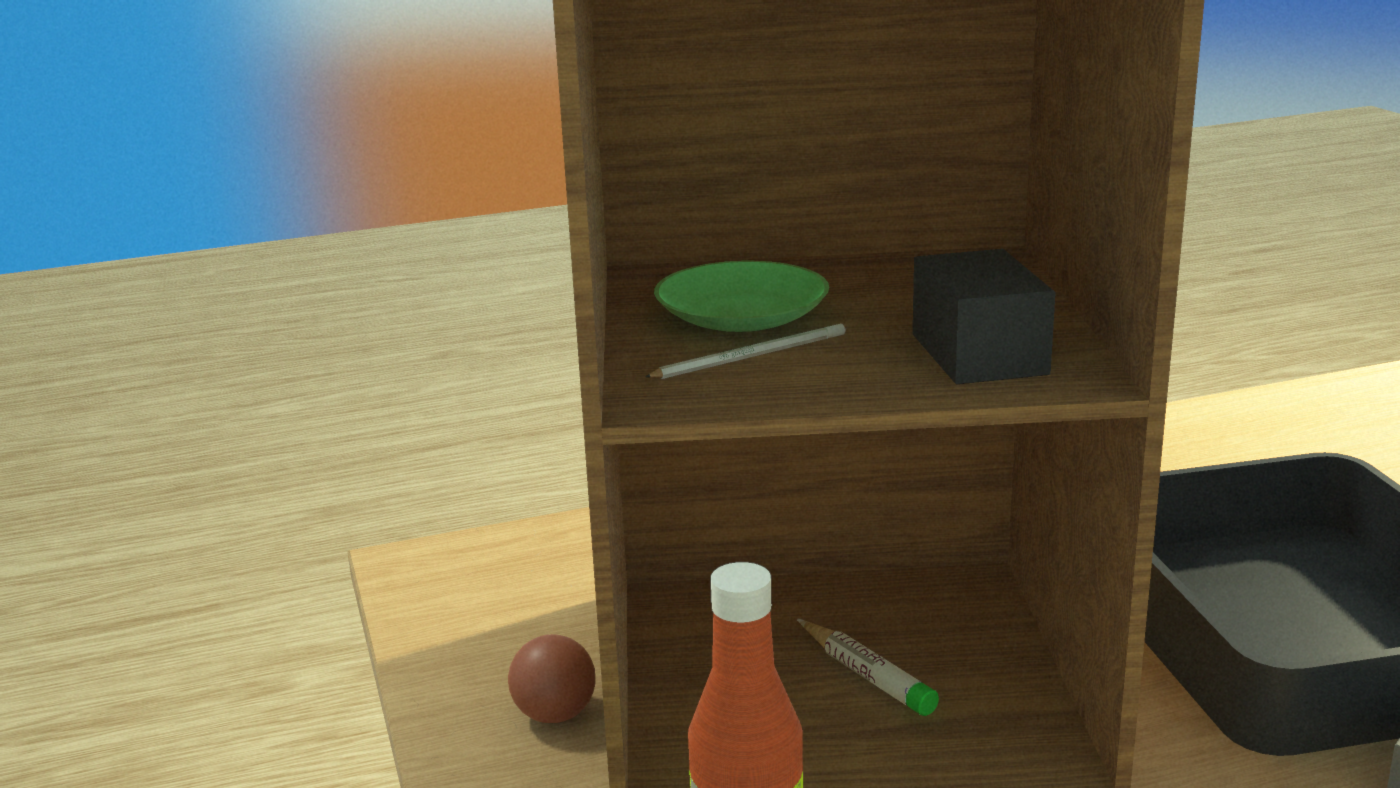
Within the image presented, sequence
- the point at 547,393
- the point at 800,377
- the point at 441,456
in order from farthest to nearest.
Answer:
the point at 547,393
the point at 441,456
the point at 800,377

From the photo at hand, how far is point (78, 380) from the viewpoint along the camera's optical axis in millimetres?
4081

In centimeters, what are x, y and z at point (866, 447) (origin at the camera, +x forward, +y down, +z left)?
(115.4, 4.1, -12.7)

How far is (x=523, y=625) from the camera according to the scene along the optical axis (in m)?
1.157

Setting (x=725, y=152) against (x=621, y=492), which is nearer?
(x=725, y=152)

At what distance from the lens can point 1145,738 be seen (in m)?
1.000

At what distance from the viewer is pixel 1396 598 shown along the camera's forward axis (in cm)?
114.3

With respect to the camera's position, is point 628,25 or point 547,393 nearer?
point 628,25

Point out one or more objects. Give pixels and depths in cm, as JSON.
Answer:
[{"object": "ball", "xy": [551, 678], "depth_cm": 100.7}, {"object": "pencil", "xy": [747, 352], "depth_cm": 91.0}]

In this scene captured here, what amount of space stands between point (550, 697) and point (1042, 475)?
1.245 ft

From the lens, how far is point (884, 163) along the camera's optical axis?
106.7 centimetres

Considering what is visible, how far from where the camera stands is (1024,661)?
42.15 inches

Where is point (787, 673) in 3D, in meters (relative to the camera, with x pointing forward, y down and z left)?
(1.067, 0.198, -0.062)

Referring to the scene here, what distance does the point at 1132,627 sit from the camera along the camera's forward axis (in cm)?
89.2

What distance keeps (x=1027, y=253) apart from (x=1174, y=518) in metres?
0.289

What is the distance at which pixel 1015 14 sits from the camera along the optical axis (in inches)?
40.57

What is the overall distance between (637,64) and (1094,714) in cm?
52.8

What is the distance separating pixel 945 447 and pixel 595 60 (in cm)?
39.4
